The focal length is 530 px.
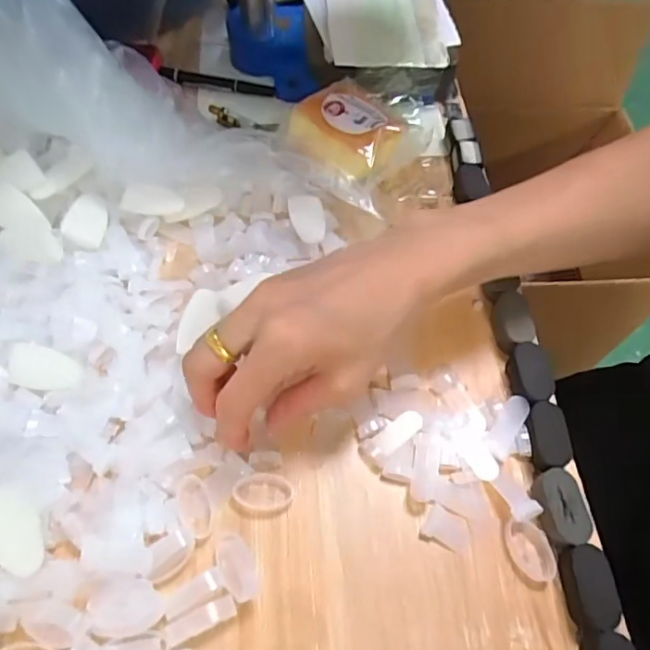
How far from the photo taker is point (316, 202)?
38.3 centimetres

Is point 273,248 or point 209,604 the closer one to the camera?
point 209,604

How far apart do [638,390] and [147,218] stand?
0.385 m

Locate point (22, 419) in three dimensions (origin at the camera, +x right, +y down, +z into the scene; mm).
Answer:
(-168, 53, 294)

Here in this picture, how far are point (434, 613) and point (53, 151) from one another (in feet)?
1.272

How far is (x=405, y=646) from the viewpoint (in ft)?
0.856

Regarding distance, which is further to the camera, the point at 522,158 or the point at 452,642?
the point at 522,158

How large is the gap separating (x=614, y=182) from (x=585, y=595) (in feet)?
0.709

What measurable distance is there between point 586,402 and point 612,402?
0.72 inches

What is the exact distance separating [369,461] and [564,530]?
106 millimetres

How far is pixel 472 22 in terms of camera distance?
2.582ft

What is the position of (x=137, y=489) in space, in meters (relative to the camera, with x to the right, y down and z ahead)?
(-0.100, 0.088, 0.284)

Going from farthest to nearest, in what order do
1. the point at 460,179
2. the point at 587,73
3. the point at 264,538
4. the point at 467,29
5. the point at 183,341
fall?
the point at 587,73 > the point at 467,29 > the point at 460,179 > the point at 183,341 > the point at 264,538

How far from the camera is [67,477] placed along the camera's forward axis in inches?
11.06

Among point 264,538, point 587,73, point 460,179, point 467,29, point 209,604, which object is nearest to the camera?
point 209,604

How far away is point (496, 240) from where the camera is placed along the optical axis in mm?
277

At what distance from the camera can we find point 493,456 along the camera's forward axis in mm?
302

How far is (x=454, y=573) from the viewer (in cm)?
27.8

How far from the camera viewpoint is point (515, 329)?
12.87 inches

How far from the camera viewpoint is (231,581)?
0.852 feet

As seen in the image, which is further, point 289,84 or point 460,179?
point 289,84

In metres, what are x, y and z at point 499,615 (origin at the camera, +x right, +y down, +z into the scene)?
(0.088, 0.146, 0.267)

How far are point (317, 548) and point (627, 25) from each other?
99.0 cm
